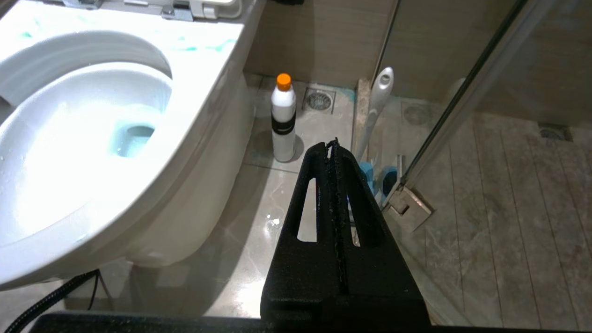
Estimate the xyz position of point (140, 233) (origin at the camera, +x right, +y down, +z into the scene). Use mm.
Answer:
(-229, 99, 444)

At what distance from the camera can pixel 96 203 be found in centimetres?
36.0

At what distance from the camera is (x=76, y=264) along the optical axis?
36.4cm

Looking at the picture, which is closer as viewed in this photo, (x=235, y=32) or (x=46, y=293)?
(x=235, y=32)

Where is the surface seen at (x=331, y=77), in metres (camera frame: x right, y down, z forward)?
(0.118, -0.295, 1.009)

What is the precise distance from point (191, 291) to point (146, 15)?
1.876 feet

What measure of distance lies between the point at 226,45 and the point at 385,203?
0.387 metres

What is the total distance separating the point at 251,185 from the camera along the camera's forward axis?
82.6 centimetres

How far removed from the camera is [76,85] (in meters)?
0.566

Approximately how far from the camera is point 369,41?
871 mm

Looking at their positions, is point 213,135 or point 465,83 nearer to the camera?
point 465,83

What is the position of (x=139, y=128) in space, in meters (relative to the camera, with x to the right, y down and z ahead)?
(-0.332, -0.080, 0.641)

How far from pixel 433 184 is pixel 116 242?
0.433 metres

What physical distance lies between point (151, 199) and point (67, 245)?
0.334ft

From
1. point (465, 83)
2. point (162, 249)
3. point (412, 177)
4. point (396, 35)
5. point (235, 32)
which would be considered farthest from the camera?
point (396, 35)

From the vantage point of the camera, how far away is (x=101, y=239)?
35.4 cm

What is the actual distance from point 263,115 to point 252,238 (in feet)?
1.297

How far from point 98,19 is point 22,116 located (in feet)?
0.686

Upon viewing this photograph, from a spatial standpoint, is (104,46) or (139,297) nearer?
(104,46)

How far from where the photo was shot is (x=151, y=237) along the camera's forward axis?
536mm

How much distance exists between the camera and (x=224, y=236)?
751 mm

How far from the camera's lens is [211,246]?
2.418 ft

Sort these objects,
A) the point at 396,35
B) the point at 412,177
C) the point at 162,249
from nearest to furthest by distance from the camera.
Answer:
the point at 412,177
the point at 162,249
the point at 396,35
